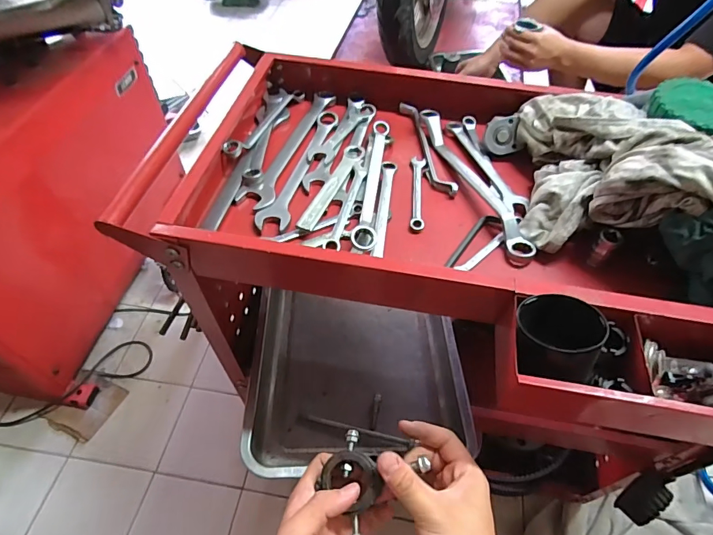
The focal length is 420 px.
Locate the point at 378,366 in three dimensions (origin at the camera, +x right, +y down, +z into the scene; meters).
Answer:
(0.033, 0.154, 0.638)

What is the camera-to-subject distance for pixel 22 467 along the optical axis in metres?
0.875

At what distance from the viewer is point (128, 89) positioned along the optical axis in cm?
104.5

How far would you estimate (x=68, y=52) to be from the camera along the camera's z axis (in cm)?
93.9

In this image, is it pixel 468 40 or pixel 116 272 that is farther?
pixel 468 40

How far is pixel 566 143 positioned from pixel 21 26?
872 millimetres

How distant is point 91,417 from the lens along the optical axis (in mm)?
948

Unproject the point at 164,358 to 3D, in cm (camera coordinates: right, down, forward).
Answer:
(-48.1, 23.0, 105.4)

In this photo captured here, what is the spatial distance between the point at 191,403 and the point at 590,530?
2.935 ft

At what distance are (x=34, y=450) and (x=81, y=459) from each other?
0.335ft

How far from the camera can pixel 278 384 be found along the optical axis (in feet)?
1.942

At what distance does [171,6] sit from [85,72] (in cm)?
151.2

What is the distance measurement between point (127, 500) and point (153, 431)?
145 millimetres

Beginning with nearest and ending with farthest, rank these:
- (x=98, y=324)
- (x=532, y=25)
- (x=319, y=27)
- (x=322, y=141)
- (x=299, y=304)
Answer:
(x=322, y=141)
(x=299, y=304)
(x=532, y=25)
(x=98, y=324)
(x=319, y=27)

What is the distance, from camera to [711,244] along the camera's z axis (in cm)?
35.9

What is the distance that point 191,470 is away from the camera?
0.889 meters

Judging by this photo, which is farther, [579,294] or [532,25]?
[532,25]

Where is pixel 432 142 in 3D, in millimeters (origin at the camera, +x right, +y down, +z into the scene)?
(98, -158, 556)

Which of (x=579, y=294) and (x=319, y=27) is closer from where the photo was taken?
(x=579, y=294)

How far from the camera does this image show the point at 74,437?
3.014 feet

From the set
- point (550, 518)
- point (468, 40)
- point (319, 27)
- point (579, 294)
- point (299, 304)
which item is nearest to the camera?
point (579, 294)

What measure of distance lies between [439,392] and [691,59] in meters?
0.821

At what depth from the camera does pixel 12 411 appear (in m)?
0.953
